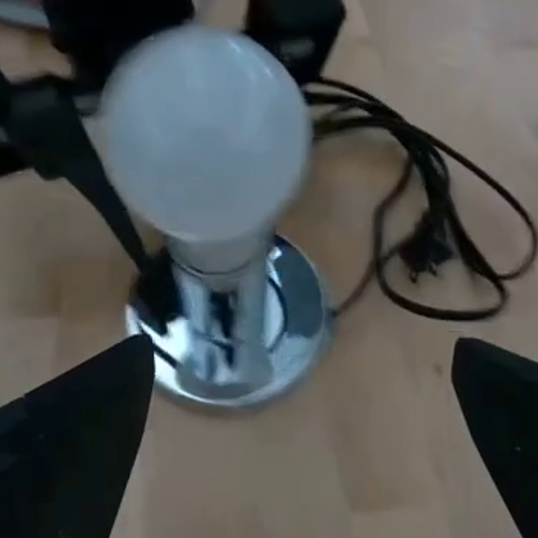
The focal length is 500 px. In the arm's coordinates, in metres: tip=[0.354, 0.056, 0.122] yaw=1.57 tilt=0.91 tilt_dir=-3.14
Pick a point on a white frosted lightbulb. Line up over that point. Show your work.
White frosted lightbulb: pixel (206, 112)
Where the gripper would land: (278, 463)
Gap right in the image: about -0.023 m
Gap up in the image: about 0.061 m
Image right, in the arm's axes = (cos(yaw), sin(yaw)) = (cos(1.57), sin(1.57)) = (0.001, 1.000)
Image up, in the arm's axes = (-sin(yaw), cos(yaw)) = (-1.000, 0.001)
Move = gap right * image right + gap up * image up = -0.023 * (0.001, 1.000) + 0.061 * (-1.000, 0.001) = (-0.061, -0.023) m
New position = tip + move = (0.354, 0.056) + (-0.061, -0.023) = (0.293, 0.033) m
Distance to move = sqrt((-0.061)^2 + (-0.023)^2) = 0.065 m
Already lined up (within 0.02 m)? 0.065 >= 0.02, so no
